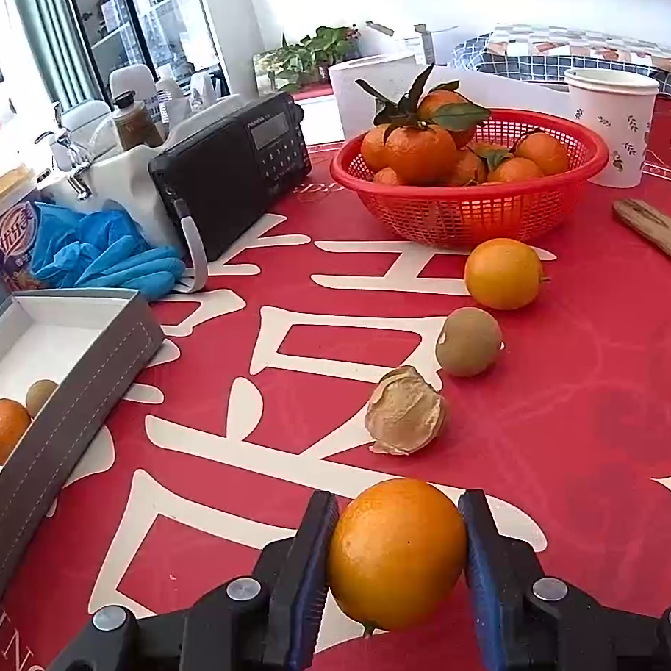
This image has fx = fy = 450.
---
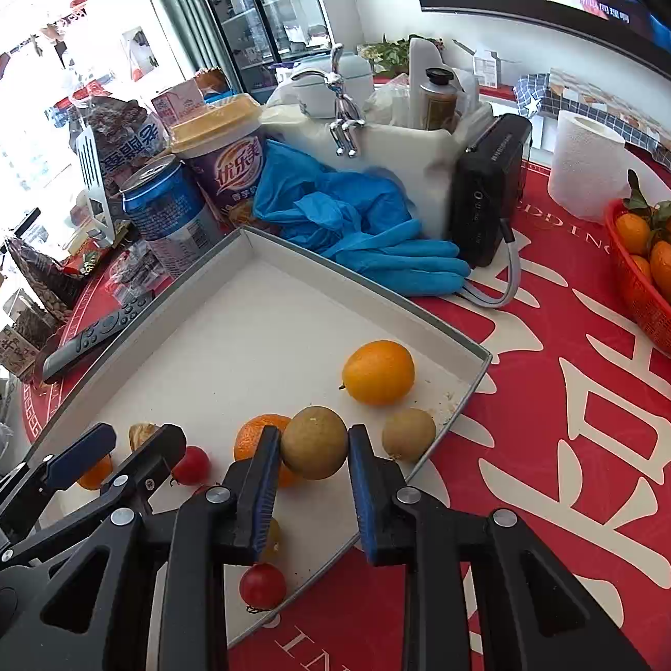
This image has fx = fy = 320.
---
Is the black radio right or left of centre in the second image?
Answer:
Right.
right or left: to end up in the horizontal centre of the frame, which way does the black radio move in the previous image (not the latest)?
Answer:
Right.
